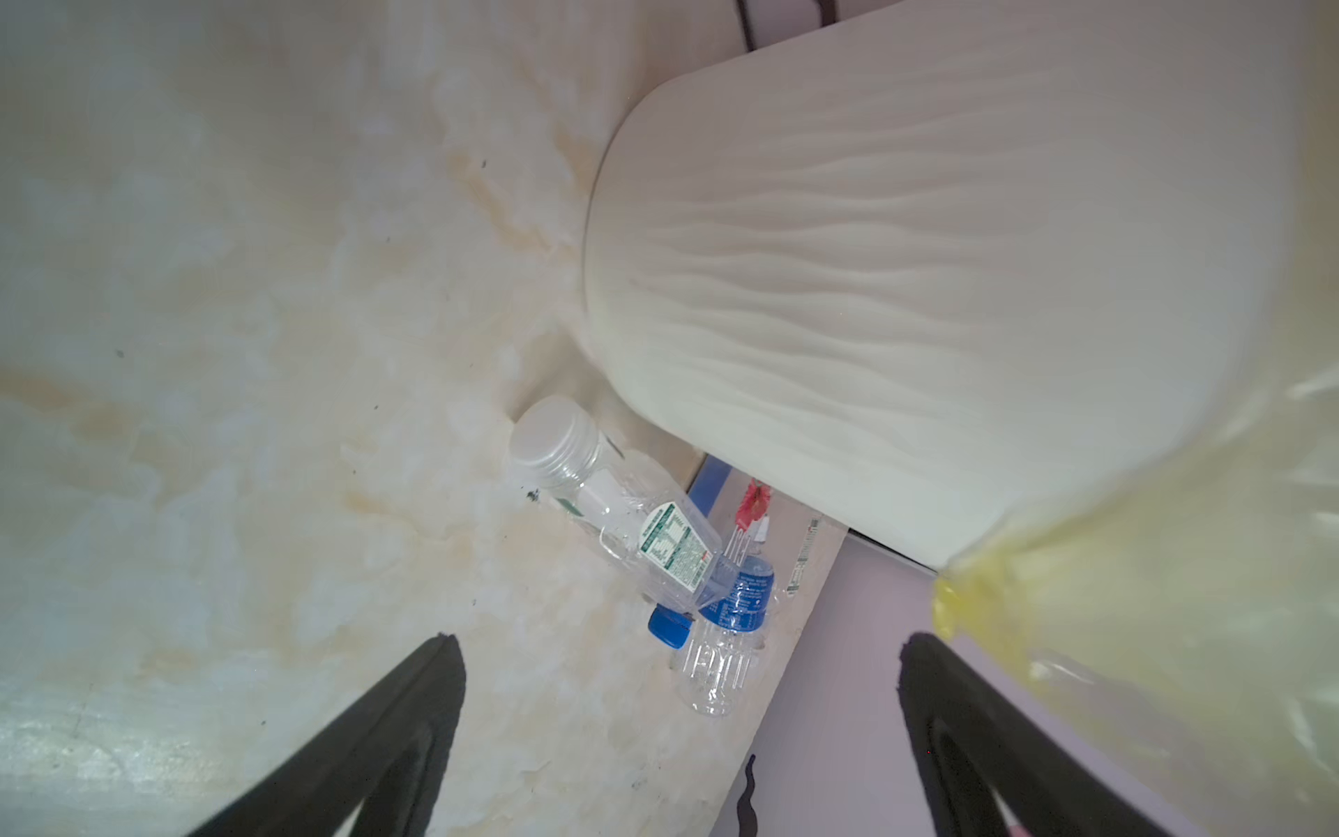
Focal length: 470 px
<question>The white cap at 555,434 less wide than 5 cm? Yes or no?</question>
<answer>Yes.</answer>
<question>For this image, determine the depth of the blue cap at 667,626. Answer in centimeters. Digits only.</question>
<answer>34.2</answer>
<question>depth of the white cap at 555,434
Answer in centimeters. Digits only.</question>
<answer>21.8</answer>
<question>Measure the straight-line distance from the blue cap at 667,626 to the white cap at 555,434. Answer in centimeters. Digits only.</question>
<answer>19.4</answer>
